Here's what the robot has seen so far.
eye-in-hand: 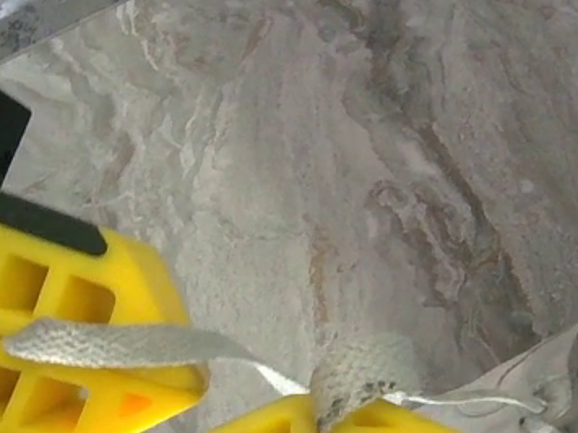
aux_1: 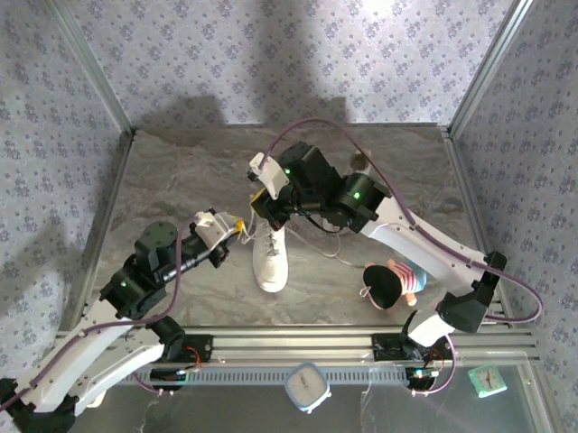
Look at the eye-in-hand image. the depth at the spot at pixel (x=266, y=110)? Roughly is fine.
52 cm
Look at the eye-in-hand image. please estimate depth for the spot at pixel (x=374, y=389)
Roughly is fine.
8 cm
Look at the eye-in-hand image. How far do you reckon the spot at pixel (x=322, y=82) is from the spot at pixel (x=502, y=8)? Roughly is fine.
17 cm
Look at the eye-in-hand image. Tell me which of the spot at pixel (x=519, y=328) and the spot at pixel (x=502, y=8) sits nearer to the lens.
the spot at pixel (x=519, y=328)
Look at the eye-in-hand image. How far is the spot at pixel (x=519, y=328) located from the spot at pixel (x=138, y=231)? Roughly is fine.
28 cm
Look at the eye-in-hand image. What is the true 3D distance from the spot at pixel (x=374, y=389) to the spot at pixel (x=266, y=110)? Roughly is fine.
45 cm
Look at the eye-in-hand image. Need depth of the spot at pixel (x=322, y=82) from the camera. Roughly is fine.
52 cm
